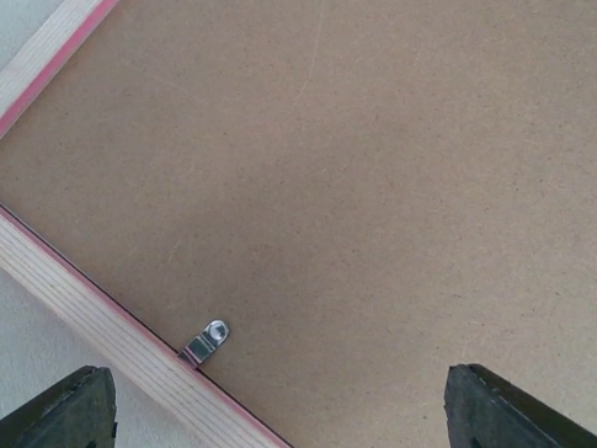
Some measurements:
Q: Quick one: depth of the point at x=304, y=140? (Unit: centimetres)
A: 19.1cm.
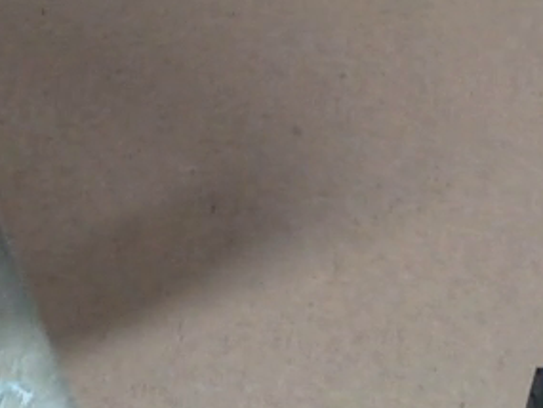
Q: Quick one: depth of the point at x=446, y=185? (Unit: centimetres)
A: 14.6cm.
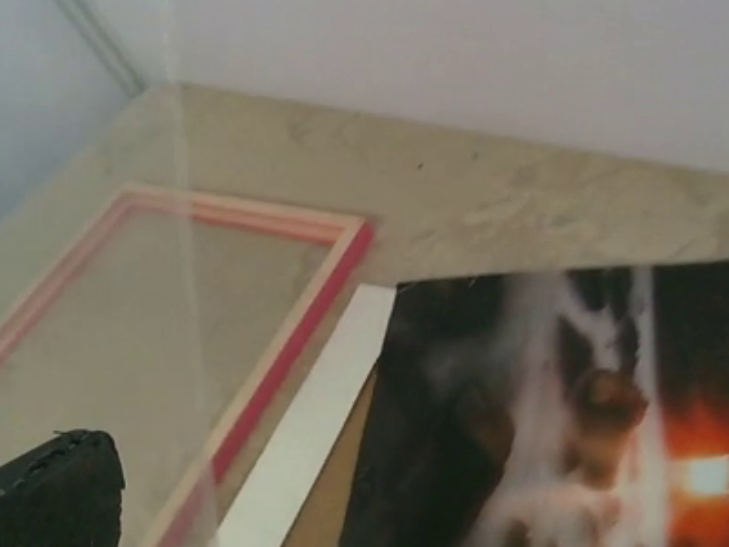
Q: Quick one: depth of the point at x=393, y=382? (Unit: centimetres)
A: 50.4cm.
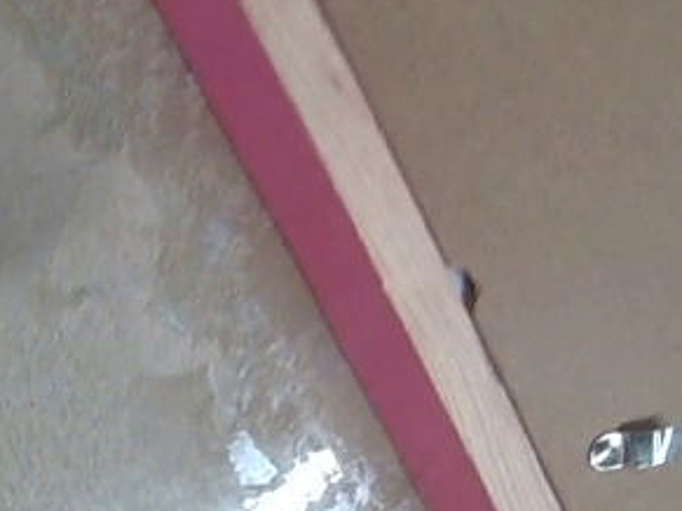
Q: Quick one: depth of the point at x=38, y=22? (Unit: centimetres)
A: 13.4cm.
